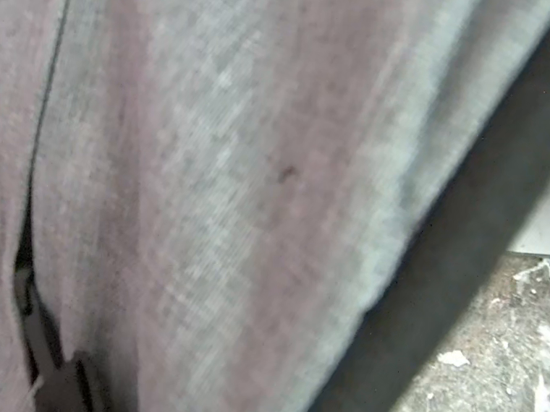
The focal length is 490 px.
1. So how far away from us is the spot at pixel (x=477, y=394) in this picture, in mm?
264 mm
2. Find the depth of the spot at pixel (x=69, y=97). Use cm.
9.1 cm
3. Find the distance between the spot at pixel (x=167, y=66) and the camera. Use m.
0.075 m
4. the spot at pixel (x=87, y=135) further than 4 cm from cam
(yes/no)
yes
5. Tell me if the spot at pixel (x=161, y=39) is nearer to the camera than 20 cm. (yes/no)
yes
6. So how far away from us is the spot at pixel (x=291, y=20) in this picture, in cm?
7.1 cm
